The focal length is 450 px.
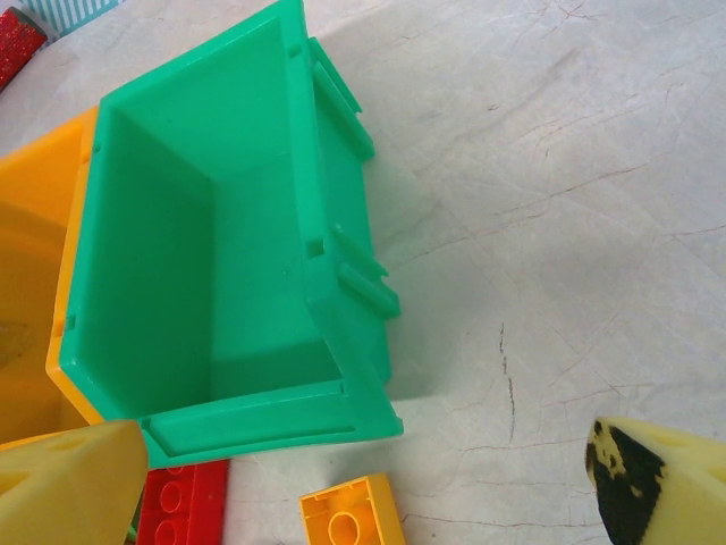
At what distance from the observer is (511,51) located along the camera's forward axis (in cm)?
22.7

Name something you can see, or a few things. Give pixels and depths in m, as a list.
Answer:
- orange lego [352, 517]: 0.166 m

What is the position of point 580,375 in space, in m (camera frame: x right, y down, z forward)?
(0.085, 0.038, 0.169)

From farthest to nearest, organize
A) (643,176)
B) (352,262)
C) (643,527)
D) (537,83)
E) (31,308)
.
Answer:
(31,308)
(537,83)
(643,176)
(352,262)
(643,527)

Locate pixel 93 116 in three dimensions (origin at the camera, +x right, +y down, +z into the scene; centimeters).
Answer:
(-13.7, -8.1, 22.8)

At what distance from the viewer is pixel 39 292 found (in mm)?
289

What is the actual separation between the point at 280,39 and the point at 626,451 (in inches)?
7.74

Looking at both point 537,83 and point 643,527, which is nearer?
point 643,527

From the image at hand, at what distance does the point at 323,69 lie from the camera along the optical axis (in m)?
0.180

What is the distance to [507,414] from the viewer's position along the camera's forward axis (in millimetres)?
175

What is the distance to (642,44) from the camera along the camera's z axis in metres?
0.199

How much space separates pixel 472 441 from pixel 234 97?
0.638 ft

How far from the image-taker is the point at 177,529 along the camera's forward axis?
0.196 m

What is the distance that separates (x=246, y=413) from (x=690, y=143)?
20.7 centimetres

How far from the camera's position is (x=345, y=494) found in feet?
0.565

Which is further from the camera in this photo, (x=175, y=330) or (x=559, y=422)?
(x=175, y=330)

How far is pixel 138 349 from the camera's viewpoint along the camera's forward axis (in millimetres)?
206

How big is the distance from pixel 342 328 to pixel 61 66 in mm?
479
